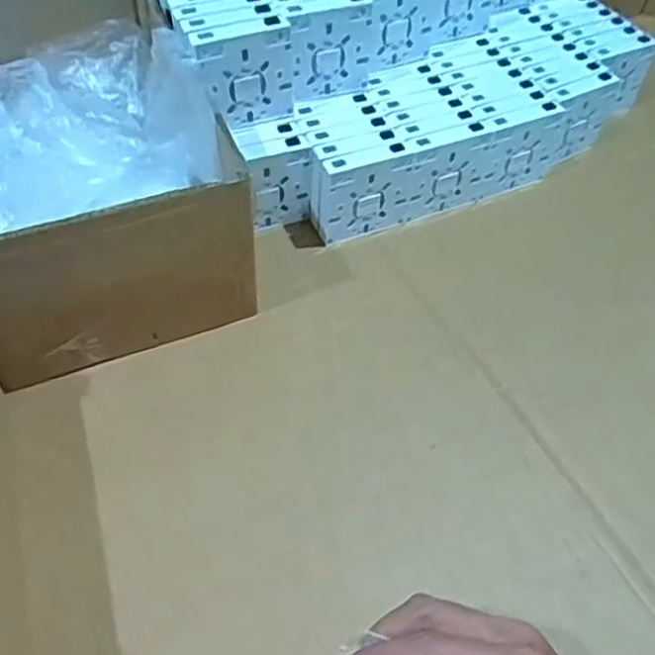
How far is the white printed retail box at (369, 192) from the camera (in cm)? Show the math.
Edge pixels: (311, 193), (416, 193)
True span: about 9.9 cm
Apparent span = 416 - 311 = 105 px
Focal length: about 660 px
Depth = focal length * true span / apparent span = 660 * 9.9 / 105 = 62.2 cm
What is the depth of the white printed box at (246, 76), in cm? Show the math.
Edge pixels: (194, 54), (290, 32)
True span: about 8.7 cm
Apparent span = sqrt((290 - 194)^2 + (54 - 32)^2) = 98 px
Depth = focal length * true span / apparent span = 660 * 8.7 / 98 = 58.6 cm
